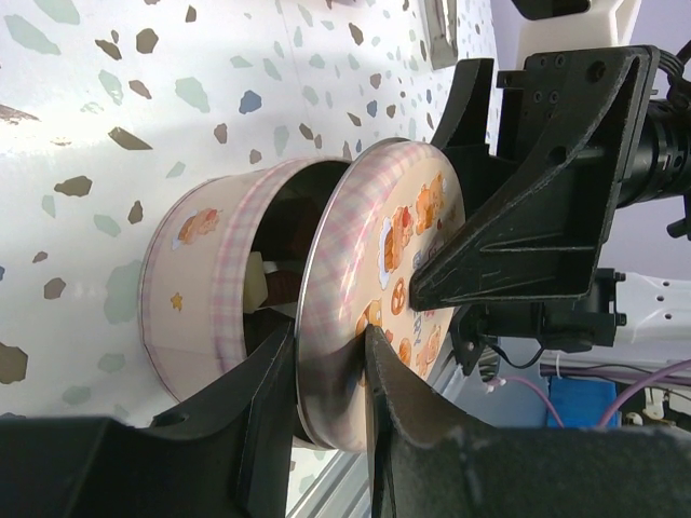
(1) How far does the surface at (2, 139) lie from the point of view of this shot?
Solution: 14.4 cm
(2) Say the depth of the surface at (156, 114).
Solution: 19.0 cm
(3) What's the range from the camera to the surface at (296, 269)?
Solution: 22.5 cm
